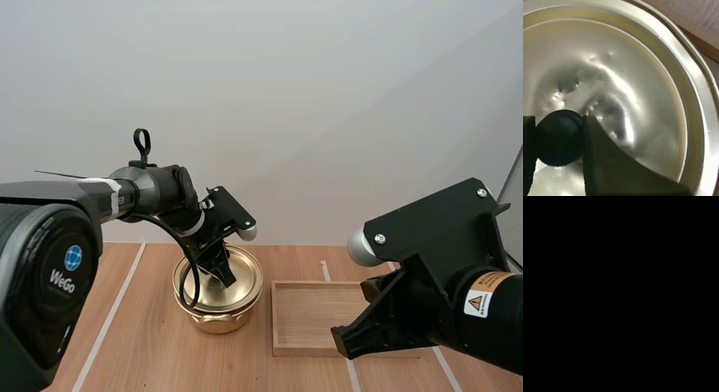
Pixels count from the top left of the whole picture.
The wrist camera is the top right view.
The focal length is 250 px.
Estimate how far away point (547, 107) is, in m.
0.14
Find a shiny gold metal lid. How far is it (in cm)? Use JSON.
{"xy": [588, 66], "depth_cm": 14.5}
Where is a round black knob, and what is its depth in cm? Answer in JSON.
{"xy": [560, 141], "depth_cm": 11.9}
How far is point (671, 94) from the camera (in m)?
0.14
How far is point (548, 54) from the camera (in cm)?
14.7
